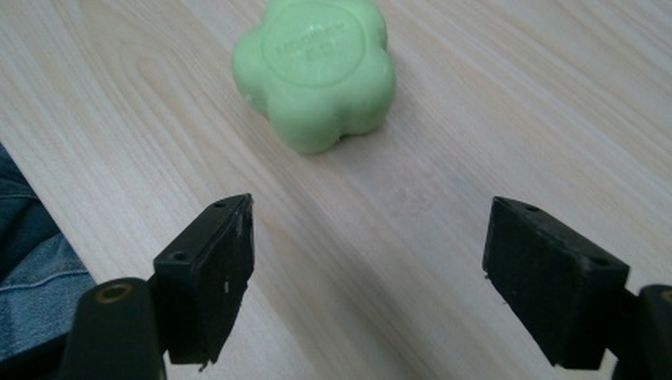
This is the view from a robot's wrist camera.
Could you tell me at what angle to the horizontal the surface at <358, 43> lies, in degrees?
4
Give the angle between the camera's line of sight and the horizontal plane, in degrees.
75
